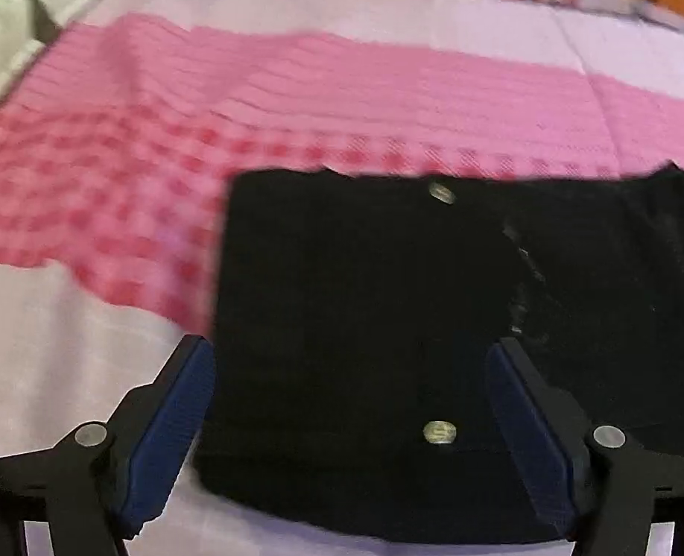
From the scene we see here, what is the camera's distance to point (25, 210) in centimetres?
26.4

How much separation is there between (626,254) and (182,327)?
9.51 inches

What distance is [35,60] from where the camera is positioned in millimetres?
346

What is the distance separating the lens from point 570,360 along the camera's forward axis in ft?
0.642

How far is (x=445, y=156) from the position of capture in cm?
29.0

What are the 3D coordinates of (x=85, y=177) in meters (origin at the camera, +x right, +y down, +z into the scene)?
(-0.173, -0.063, 0.268)

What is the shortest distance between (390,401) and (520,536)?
3.20 inches

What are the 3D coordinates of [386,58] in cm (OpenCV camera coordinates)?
(3.8, -18.4, 35.3)

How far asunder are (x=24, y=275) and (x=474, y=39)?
420mm

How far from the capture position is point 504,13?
410 millimetres

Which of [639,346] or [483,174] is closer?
[639,346]

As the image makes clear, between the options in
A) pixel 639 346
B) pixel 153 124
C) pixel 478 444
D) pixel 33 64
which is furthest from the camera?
pixel 33 64

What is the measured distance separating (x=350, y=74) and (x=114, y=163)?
0.638ft

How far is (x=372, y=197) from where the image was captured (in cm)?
21.5

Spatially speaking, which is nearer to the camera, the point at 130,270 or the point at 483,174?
the point at 130,270

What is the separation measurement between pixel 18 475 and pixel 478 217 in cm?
21.1

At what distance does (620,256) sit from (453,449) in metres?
0.144

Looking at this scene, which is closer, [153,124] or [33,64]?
[153,124]

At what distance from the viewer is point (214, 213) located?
0.856 ft

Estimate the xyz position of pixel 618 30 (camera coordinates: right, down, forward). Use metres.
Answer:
(0.332, -0.283, 0.412)

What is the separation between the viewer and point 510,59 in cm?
36.0

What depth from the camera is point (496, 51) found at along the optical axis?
0.367 m

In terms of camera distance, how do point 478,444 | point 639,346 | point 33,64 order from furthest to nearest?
point 33,64, point 639,346, point 478,444
